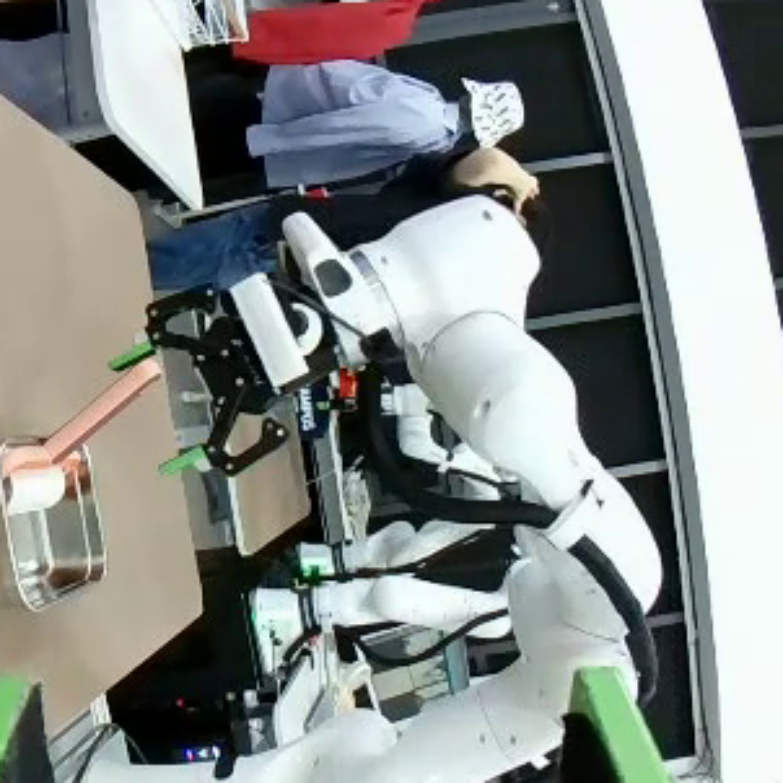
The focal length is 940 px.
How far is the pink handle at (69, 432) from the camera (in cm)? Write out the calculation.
Actual size: about 12.9 cm
Edge pixels: (17, 470), (159, 370)
Size in the image = sqrt((159 - 17)^2 + (470 - 370)^2) = 174 px
Depth = focal length * actual size / size in the image = 940 * 12.9 / 174 = 69.7 cm
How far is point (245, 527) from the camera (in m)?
2.200
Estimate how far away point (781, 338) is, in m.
4.327
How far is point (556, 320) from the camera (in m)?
4.730
